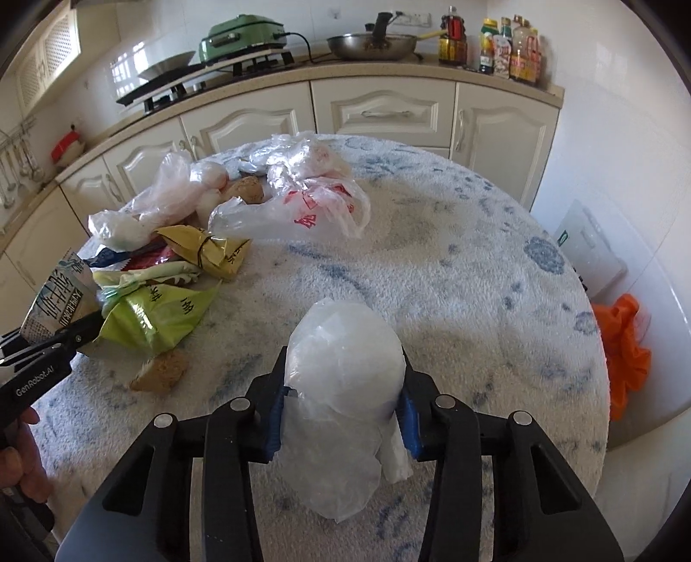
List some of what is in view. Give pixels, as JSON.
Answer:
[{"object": "pan", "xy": [371, 45]}, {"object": "green cooker", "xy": [242, 32]}]

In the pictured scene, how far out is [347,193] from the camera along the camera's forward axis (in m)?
0.159

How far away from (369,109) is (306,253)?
63.3 centimetres

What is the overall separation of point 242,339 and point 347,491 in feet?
0.315

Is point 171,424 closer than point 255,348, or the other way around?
point 171,424

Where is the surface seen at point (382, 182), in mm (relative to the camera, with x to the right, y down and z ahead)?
(39, -92, 230)

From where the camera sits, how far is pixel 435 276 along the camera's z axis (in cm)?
15.5

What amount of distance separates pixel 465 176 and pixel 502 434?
0.242 metres

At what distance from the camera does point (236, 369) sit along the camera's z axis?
12.8cm

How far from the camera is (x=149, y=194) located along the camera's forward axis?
7.01 inches

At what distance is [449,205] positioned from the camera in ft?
0.660

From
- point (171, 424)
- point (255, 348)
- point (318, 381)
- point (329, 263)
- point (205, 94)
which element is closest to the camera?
point (171, 424)

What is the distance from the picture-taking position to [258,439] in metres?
0.066

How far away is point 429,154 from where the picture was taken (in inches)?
10.49

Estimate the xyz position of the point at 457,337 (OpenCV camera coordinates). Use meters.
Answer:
(0.062, 0.028, 0.128)

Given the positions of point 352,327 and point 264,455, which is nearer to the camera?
point 264,455

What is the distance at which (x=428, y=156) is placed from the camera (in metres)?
0.264

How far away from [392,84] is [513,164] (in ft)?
1.613
